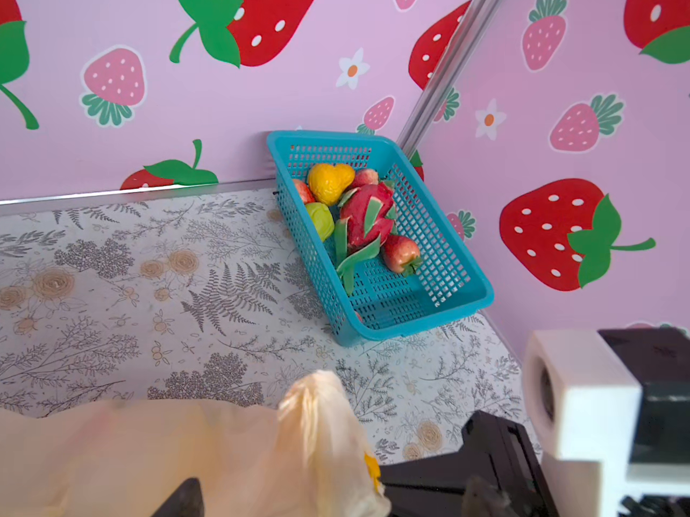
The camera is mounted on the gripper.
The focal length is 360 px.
**Question:** Compute the depth of pixel 434,135 in camera coordinates. I need it in meters. No need to be exact.
**Answer:** 0.78 m

**Question:** Work out how far pixel 443,469 is from the camera's viewpoint. I need it in meters. No need to be exact.
**Answer:** 0.15 m

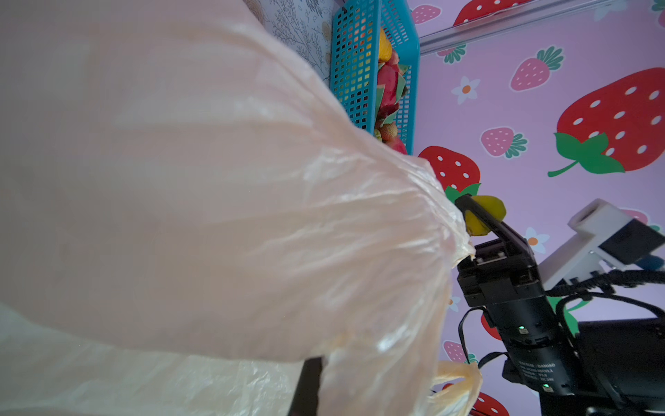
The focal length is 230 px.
**Question:** Compute the depth of pixel 473,99 in camera coordinates. I need it in meters. No need to be exact.
**Answer:** 0.61 m

**Question:** Work out how far pixel 294,31 is from the camera's viewpoint. I need it in meters. No need to be exact.
**Answer:** 0.35 m

